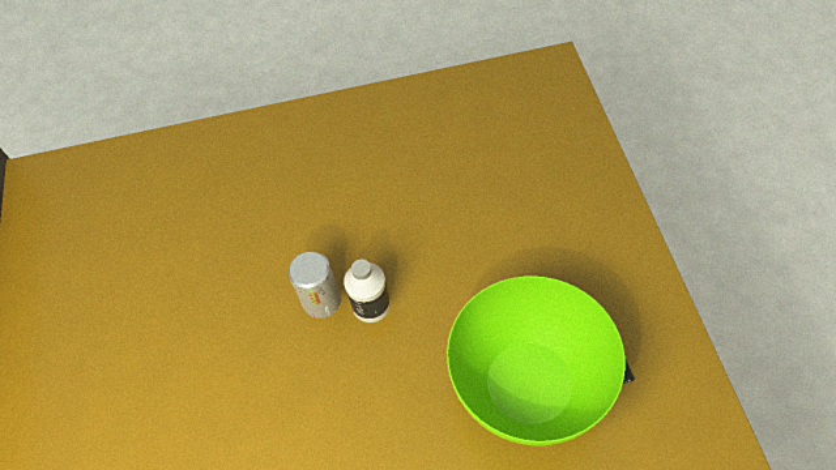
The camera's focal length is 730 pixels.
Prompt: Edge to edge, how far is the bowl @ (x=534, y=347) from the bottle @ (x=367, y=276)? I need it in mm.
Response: 137mm

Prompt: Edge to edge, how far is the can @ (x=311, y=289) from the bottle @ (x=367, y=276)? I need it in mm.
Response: 20mm

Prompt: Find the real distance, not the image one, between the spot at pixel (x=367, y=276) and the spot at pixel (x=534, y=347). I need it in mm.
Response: 296mm

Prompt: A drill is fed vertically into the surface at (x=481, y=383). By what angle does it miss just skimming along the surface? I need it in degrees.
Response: 42 degrees

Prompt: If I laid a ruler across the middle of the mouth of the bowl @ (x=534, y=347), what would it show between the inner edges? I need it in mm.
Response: 249mm

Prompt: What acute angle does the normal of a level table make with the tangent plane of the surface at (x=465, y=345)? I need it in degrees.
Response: 27 degrees

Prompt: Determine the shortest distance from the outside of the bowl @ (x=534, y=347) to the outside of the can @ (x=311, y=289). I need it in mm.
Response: 214mm

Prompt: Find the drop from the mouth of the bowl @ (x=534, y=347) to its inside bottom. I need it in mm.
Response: 120mm

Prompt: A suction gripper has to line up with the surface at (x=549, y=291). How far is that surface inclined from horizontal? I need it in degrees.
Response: 76 degrees

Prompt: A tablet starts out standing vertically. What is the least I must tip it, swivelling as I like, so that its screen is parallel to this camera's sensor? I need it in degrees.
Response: 59 degrees

